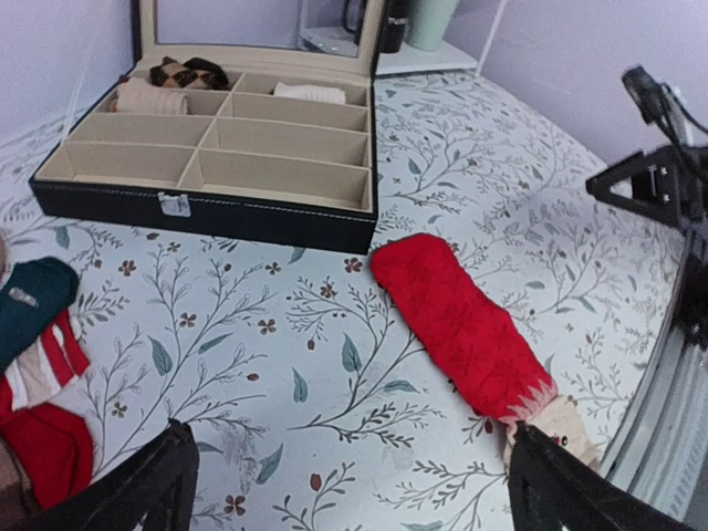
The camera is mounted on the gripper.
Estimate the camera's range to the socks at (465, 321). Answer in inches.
Around 11.4 in.
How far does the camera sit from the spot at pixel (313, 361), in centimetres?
Around 26.7 cm.
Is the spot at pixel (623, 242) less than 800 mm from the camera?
Yes.
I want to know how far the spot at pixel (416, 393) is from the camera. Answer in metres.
Around 0.263 m.
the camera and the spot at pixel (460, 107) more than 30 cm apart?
Yes.
